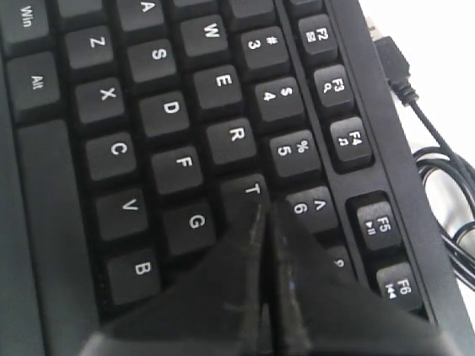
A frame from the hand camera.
**Question:** How far to the left or right of where the gripper is pointing is the keyboard @ [165, 110]?
**Answer:** 3.2 cm left

**Question:** Would the hand remain short of the keyboard @ [165, 110] following a 5 cm forward move along its axis?
**Answer:** No

**Question:** Is the USB plug @ [389, 56] at a distance of less than 20 cm from the tips of the gripper fingers?
**Answer:** Yes

